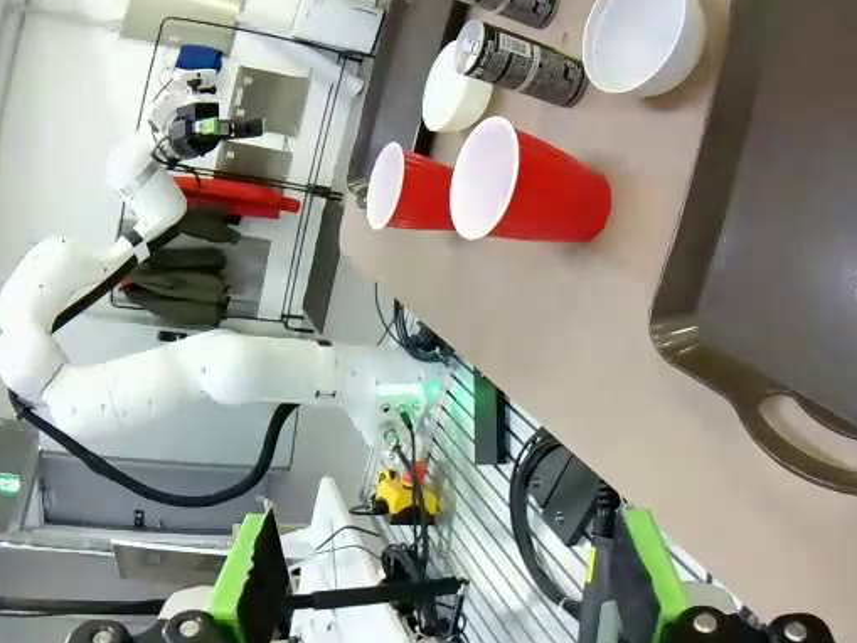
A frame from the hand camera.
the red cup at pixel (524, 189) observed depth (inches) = 17
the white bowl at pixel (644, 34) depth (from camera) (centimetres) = 44
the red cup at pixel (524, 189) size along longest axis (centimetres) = 13
